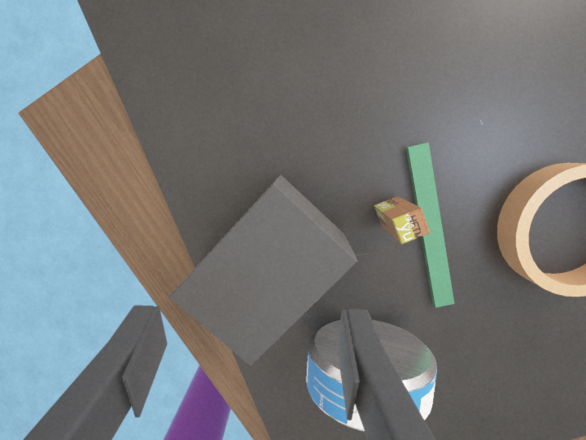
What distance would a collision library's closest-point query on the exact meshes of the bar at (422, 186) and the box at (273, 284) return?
5.6 centimeters
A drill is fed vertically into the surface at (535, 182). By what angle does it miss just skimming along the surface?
0 deg
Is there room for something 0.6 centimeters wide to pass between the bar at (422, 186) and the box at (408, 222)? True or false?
true
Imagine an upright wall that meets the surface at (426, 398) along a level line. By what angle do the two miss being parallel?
45 deg
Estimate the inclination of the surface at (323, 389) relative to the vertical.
39 deg
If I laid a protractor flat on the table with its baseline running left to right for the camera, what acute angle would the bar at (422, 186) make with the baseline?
77 deg
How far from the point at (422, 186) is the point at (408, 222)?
5.7 centimeters
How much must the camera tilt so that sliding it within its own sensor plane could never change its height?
11 deg
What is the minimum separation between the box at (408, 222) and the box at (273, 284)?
2.8 centimeters
